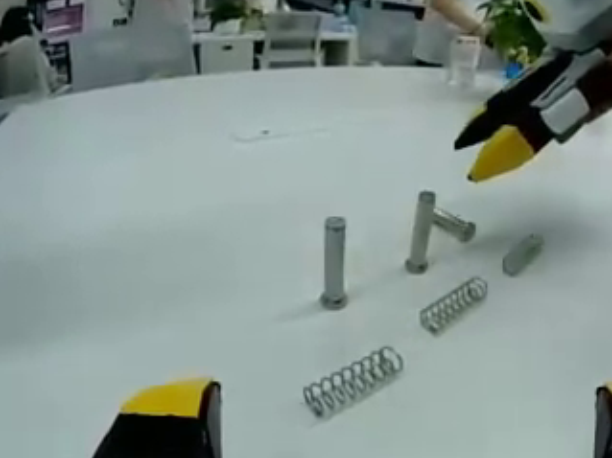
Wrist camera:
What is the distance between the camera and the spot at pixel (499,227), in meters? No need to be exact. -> 0.33
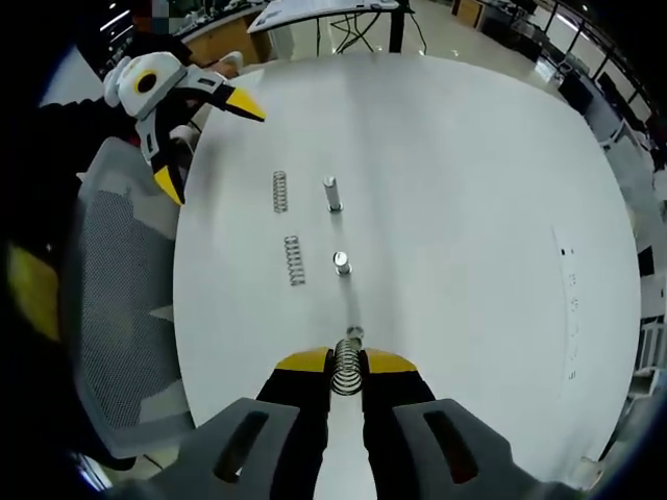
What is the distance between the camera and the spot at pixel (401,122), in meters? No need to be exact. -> 0.27
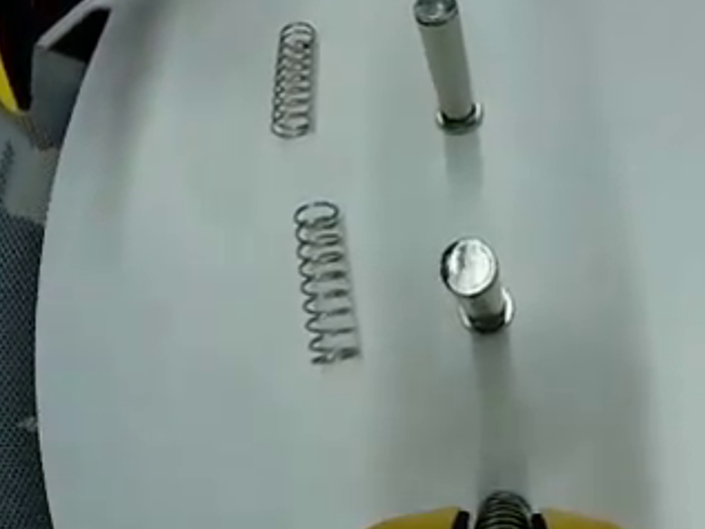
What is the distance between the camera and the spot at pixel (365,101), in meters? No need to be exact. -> 0.18
